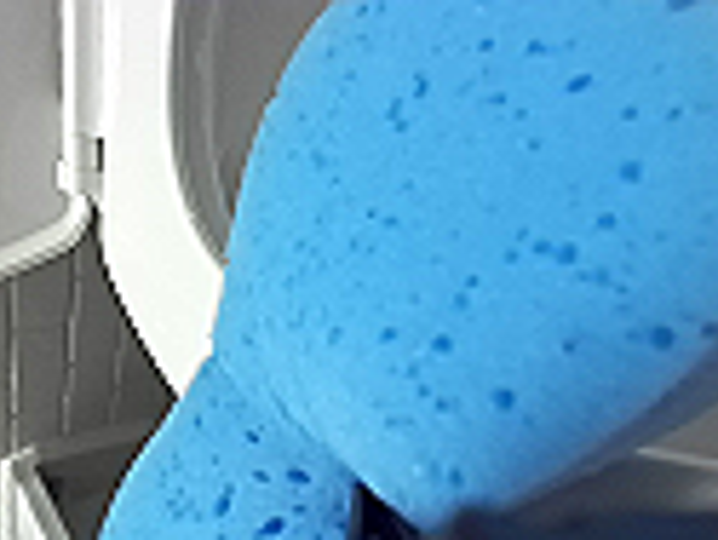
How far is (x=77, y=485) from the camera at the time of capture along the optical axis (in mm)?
829

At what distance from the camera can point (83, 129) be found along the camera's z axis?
0.296m

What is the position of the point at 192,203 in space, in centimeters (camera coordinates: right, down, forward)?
(-9.3, -3.7, 27.3)

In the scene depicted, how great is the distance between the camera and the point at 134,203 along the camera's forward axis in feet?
0.959

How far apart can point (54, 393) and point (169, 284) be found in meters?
0.621

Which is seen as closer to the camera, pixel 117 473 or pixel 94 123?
pixel 94 123

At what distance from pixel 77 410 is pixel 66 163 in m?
0.646

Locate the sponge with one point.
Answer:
[491,272]

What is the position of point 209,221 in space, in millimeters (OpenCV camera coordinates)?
(-85, -28, 280)

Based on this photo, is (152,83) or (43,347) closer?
(152,83)

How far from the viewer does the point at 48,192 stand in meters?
0.311

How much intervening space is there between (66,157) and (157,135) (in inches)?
3.23

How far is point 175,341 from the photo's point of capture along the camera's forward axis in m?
0.284

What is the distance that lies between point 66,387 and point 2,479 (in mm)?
175

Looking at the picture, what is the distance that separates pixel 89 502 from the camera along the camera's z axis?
864 mm

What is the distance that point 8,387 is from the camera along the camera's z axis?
26.95 inches

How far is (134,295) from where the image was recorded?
0.302 m
